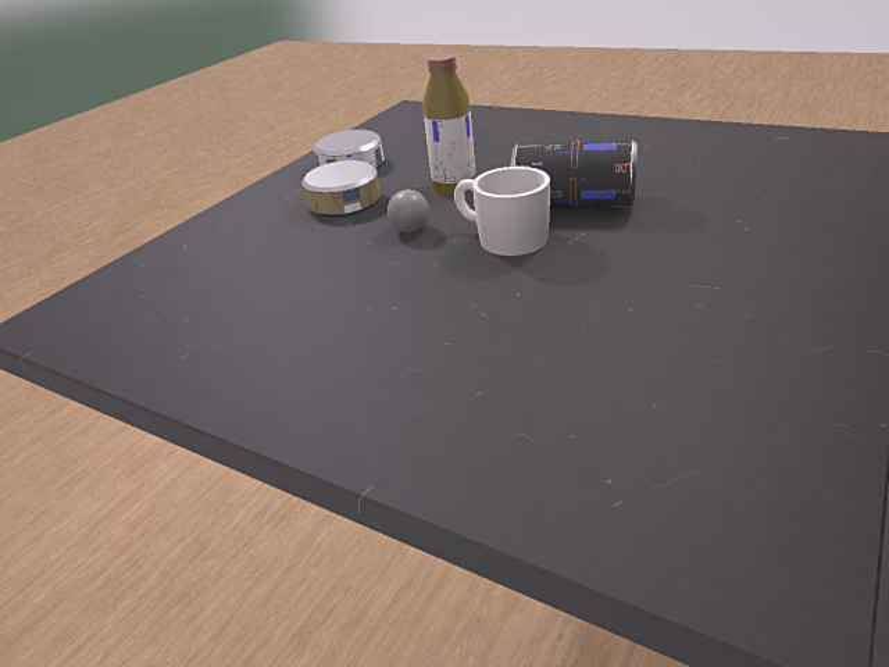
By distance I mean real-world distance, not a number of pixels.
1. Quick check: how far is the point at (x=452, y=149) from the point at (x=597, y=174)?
about 16.7 cm
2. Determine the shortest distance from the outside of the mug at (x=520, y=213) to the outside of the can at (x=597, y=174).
about 1.1 cm
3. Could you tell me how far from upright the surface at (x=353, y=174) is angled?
about 89°
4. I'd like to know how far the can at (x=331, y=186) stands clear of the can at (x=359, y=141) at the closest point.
about 2.7 cm
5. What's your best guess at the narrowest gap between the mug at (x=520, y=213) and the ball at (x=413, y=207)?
about 2.8 cm
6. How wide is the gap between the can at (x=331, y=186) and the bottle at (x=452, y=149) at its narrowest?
about 6.0 cm
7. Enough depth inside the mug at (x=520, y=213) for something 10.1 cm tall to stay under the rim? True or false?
false
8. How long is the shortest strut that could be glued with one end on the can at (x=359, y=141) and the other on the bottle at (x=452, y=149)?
about 9.7 cm
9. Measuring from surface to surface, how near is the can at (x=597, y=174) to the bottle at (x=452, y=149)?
about 5.5 cm
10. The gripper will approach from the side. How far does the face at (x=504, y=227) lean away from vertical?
about 3°
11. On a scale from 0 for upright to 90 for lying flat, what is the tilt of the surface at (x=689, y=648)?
about 0°
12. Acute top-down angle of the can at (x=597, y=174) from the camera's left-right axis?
about 13°
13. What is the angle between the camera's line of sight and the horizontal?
about 34°
